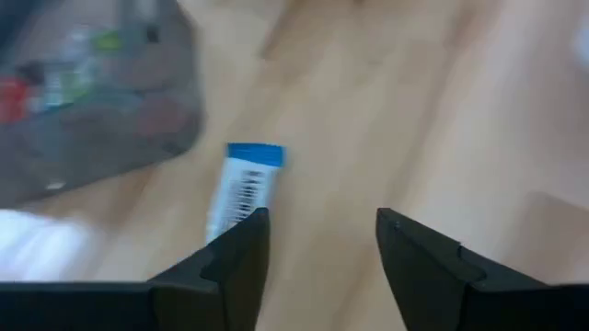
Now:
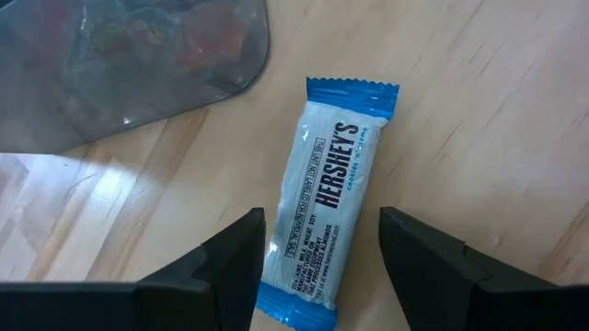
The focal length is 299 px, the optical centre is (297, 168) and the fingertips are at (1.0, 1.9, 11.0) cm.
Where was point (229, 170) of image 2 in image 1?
[170, 214]
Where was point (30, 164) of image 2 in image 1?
out of view
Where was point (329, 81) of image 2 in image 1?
[242, 144]
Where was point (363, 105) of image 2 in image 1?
[262, 158]
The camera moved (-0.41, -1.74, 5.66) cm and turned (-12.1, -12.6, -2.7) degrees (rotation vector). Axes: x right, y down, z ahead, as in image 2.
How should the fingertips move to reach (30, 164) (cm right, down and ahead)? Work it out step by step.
In image 1: out of view, so can't triangulate
Depth ≈ 18.4 cm
Right of the camera ≈ -16.6 cm
Down from the camera ≈ -0.3 cm
From the fingertips = (right, down, depth) − fingertips = (-16.6, -0.3, 18.4) − (1.0, 1.9, 11.0) = (-17.6, -2.2, 7.4) cm
Between the fingers? no
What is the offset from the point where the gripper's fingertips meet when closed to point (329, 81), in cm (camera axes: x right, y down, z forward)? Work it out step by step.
In image 1: (242, 144)
Lens distortion: small
With the camera's turn undone = (242, 144) rotated by (12.1, 12.6, 2.7) degrees = (310, 78)
Disparity in x = 310 − 329 = -19 px
Pixels from centre = 310 − 297 = 13 px
Depth = (focal length × move right − pixels from centre × move ahead) ÷ disparity = (299 × (-0.41) − 13 × 5.66) ÷ (-19) = (-122.59 − 73.58) ÷ (-19) = -196.17 ÷ (-19) = 10.3 cm
Right of the camera = (x − centre x) × depth ÷ focal length = (329 − 297) × 10.3 ÷ 299 = 1.1 cm
Down from the camera = (y − centre y) × depth ÷ focal length = (81 − 168) × 10.3 ÷ 299 = -3.0 cm
From the fingertips = (right, down, depth) − fingertips = (1.1, -3.0, 10.3) − (1.0, 1.9, 11.0) = (0.1, -4.9, -0.7) cm
Between the fingers? no
